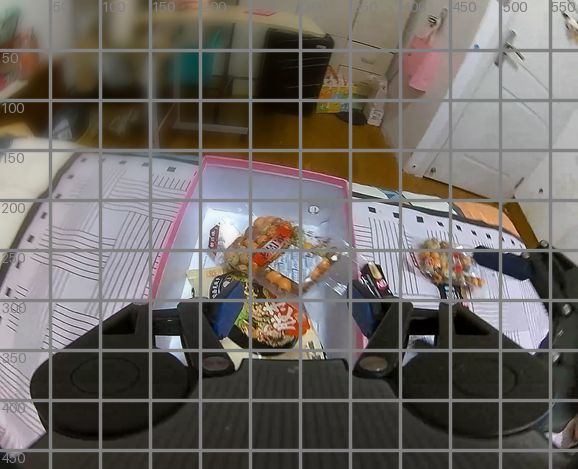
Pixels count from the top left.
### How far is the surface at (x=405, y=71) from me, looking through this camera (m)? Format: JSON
{"answer_m": 1.250}

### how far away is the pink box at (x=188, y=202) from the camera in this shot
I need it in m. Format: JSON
{"answer_m": 0.302}

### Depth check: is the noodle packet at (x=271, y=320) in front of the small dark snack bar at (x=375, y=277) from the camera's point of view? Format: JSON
{"answer": true}

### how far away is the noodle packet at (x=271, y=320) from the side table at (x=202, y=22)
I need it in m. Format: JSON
{"answer_m": 0.772}

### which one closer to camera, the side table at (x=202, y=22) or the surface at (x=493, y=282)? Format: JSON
{"answer": "surface at (x=493, y=282)"}

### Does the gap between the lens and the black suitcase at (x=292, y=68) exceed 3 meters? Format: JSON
{"answer": false}

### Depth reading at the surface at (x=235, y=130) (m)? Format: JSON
{"answer_m": 1.224}

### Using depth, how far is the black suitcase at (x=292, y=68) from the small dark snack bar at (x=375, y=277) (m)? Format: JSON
{"answer_m": 1.276}

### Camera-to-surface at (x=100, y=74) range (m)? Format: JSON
{"answer_m": 0.997}

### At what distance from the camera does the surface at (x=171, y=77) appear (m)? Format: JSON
{"answer_m": 1.086}

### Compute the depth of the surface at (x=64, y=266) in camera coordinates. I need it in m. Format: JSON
{"answer_m": 0.288}

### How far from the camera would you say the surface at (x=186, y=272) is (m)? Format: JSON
{"answer_m": 0.332}

